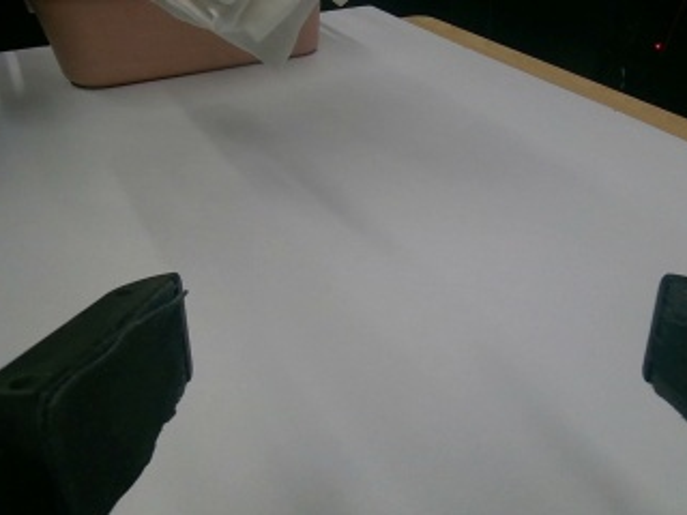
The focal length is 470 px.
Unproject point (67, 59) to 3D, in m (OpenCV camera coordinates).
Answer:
(-0.233, -0.169, 0.410)

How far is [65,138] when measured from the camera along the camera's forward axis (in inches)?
14.13

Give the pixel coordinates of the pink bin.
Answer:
(168, 37)

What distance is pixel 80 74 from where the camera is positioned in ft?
1.364

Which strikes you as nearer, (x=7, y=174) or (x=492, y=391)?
(x=492, y=391)

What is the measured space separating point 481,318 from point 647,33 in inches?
77.82

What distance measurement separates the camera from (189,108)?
15.67 inches

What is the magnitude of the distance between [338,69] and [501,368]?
0.370m

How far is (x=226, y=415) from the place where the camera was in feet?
0.603

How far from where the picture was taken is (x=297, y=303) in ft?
0.744

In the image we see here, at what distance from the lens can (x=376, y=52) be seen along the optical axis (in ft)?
1.675

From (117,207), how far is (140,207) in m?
0.014

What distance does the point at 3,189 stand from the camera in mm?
307

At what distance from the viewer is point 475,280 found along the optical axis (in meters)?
0.238

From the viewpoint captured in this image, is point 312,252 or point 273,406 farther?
point 312,252

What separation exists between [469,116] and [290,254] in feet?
0.745

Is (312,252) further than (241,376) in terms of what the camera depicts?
Yes

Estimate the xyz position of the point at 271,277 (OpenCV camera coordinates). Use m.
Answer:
(-0.036, 0.010, 0.240)
